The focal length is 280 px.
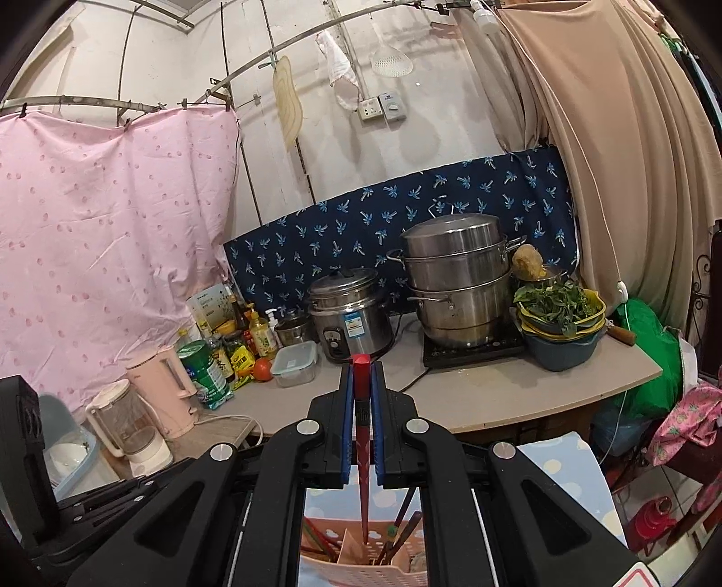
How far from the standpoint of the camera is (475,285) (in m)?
0.626

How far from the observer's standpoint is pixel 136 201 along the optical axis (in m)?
0.735

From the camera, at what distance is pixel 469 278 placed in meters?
0.622

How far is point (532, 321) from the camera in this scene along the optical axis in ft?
1.836

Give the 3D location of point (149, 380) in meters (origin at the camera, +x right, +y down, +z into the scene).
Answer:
(-0.575, 0.208, 0.570)

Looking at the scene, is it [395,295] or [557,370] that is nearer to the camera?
[557,370]

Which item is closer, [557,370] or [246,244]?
[557,370]

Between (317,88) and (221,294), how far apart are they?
1.018 m

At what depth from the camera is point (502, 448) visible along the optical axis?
0.209 ft

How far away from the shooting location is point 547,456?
1.233 feet

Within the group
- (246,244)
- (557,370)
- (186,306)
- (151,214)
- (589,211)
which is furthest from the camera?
(246,244)

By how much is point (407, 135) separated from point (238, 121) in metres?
0.802

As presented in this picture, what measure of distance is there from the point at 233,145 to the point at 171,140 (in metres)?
0.333

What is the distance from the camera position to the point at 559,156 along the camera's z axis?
715mm

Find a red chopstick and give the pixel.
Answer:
(363, 473)

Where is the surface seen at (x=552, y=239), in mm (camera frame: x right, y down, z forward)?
(641, -218, 774)

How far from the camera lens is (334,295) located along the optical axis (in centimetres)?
82.3

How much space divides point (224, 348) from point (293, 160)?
835mm
